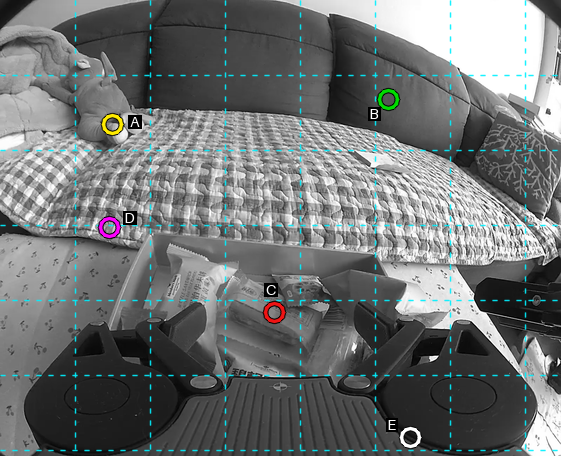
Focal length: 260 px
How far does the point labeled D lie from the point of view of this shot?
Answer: Its depth is about 27.0 centimetres.
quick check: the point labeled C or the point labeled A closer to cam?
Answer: It looks like the point labeled C is nearer.
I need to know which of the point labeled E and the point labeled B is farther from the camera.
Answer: The point labeled B.
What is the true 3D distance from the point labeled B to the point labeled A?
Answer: Just about 77.8 centimetres.
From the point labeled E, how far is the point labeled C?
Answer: Just about 18.3 centimetres.
